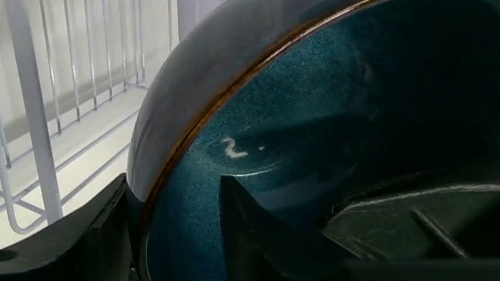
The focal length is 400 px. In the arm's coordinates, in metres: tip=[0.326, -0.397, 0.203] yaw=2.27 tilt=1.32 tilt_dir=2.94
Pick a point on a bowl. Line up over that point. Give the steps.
Bowl: pixel (346, 76)
Spot straight below the gripper: (178, 181)
Error right in the picture ≈ 0.049 m
Error up in the picture ≈ 0.038 m
Picture right, in the arm's axes = (cos(yaw), sin(yaw)) = (cos(2.27), sin(2.27)) = (-0.644, 0.765)
Picture up, in the arm's axes = (-sin(yaw), cos(yaw)) = (-0.765, -0.644)
Move = error right × picture right + error up × picture up = 0.049 × (-0.644, 0.765) + 0.038 × (-0.765, -0.644) = (-0.061, 0.013) m
New position = tip + move = (0.326, -0.397) + (-0.061, 0.013) = (0.265, -0.384) m
Length of the move = √((-0.061)² + 0.013²) = 0.062 m
Lined up before moving (within 0.02 m)? 0.062 ≥ 0.02, so no
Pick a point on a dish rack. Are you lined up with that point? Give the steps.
Dish rack: pixel (35, 0)
Spot straight below the gripper: (178, 181)
Error right in the picture ≈ 0.142 m, ignoring height (the point only appears left of the landing spot because of the viewpoint)
Error up in the picture ≈ 0.082 m
Picture right, in the arm's axes = (cos(yaw), sin(yaw)) = (cos(2.27), sin(2.27)) = (-0.644, 0.765)
Picture up, in the arm's axes = (-sin(yaw), cos(yaw)) = (-0.765, -0.644)
Move = error right × picture right + error up × picture up = 0.142 × (-0.644, 0.765) + 0.082 × (-0.765, -0.644) = (-0.154, 0.056) m
New position = tip + move = (0.326, -0.397) + (-0.154, 0.056) = (0.172, -0.341) m
Length of the move = √((-0.154)² + 0.056²) = 0.164 m
Lined up (within 0.02 m)? 0.164 ≥ 0.02, so no
